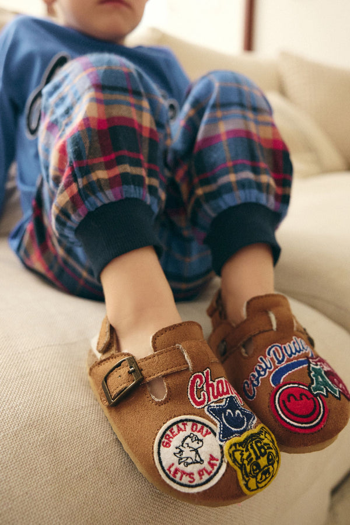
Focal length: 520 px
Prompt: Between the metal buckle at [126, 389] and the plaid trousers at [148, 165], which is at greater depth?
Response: plaid trousers

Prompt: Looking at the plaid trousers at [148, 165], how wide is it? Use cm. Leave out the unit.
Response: 23.8

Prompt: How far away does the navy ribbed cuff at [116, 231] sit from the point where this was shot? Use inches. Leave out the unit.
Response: 16.9

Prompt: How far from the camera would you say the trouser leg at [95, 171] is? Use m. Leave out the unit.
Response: 0.426

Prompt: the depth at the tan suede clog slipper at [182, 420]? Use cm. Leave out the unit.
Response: 37.3

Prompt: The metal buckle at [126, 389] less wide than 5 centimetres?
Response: Yes.

